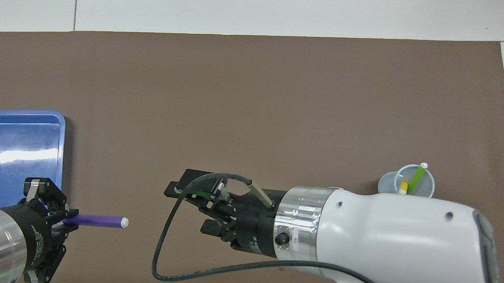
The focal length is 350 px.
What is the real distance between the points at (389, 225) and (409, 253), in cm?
2.5
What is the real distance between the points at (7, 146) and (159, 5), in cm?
53.6
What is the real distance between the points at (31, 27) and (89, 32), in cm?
15.7
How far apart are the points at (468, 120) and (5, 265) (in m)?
1.037
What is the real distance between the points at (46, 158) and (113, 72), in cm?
27.8
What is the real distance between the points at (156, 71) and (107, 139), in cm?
21.7
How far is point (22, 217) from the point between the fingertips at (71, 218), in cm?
16.2
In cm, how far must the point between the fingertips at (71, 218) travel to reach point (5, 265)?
22.0
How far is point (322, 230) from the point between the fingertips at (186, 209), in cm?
22.7
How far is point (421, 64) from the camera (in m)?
0.929
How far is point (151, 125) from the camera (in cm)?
89.5
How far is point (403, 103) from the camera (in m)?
0.911
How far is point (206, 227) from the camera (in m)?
0.523
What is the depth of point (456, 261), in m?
0.263
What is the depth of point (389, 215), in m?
0.297
